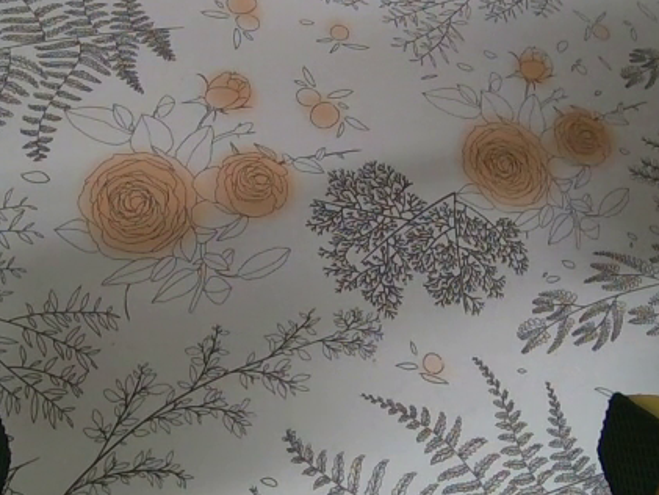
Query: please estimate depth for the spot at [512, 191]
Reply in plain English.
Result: The camera depth at the spot at [512, 191] is 9.8 in.
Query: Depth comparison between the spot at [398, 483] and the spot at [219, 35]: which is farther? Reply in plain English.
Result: Of the spot at [398, 483] and the spot at [219, 35], the camera is farther from the spot at [219, 35].
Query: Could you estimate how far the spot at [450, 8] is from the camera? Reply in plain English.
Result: The photo places the spot at [450, 8] at a depth of 10.9 in.
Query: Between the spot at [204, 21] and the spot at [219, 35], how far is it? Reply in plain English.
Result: In the real scene, the spot at [219, 35] and the spot at [204, 21] are separated by 0.4 in, point to point.
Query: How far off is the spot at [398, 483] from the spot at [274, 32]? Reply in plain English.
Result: The spot at [274, 32] and the spot at [398, 483] are 7.0 in apart.
